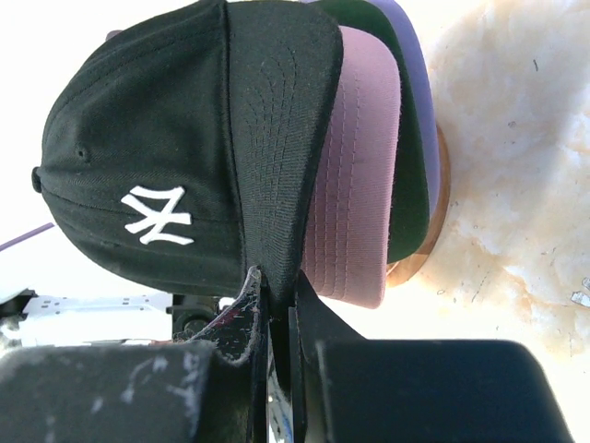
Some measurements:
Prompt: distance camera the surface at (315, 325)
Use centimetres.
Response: 8.6 cm.

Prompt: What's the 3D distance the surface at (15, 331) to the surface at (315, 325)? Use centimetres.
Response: 56.0 cm.

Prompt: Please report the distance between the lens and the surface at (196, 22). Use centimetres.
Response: 15.3 cm.

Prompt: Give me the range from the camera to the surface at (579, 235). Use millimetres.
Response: 158 mm.

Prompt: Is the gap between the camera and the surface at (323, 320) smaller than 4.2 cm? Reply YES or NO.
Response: NO.

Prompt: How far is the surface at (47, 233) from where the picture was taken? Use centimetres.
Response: 44.0 cm.

